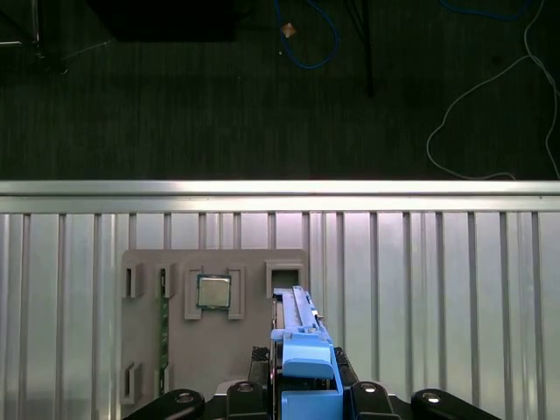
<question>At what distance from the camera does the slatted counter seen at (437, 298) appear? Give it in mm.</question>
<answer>405 mm</answer>
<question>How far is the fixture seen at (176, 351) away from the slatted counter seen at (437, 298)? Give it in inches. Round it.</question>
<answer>12 in</answer>
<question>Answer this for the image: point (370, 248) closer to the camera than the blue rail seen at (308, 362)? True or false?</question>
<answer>False</answer>
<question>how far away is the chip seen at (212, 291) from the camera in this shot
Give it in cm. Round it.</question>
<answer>37 cm</answer>
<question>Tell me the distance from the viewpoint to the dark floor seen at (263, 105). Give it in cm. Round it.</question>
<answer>123 cm</answer>
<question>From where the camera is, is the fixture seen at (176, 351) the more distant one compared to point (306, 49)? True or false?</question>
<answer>False</answer>
